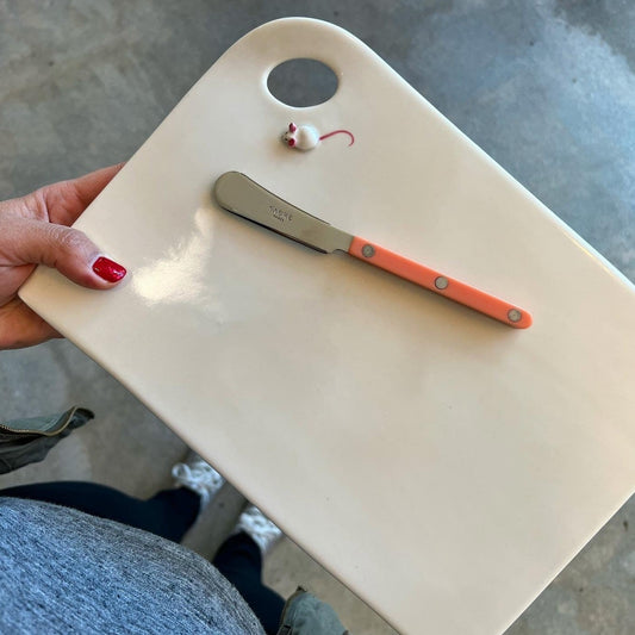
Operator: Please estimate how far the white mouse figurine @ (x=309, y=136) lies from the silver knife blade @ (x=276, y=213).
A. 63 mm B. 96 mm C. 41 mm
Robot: C
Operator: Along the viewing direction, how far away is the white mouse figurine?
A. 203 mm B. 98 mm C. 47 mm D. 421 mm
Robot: D
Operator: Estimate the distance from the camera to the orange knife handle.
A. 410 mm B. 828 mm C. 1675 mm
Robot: A
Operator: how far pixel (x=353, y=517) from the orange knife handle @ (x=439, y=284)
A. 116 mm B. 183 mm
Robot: A
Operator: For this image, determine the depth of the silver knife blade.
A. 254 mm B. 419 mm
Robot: B
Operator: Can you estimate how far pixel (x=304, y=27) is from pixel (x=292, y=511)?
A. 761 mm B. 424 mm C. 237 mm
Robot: C
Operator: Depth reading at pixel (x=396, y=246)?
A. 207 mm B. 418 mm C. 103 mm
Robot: B
